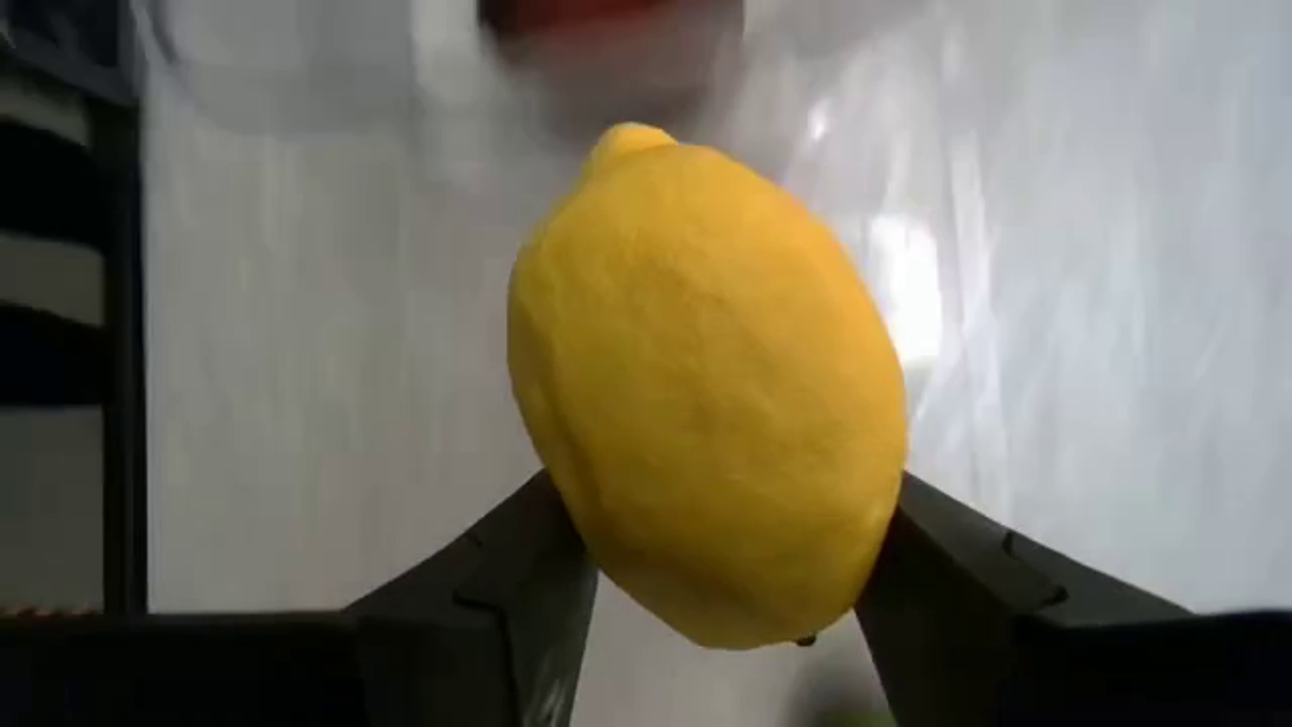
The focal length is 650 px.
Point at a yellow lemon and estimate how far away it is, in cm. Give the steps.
Location: (707, 384)
Edge pixels: (518, 260), (888, 523)
Apparent size = sqrt((888 - 518)**2 + (523 - 260)**2) = 454 px
Actual size ~ 5.6 cm
Depth = focal length * actual size / apparent size = 650 * 5.6 / 454 = 8.0 cm
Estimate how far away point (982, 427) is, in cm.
21.9
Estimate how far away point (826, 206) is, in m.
0.227
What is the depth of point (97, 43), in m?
0.251
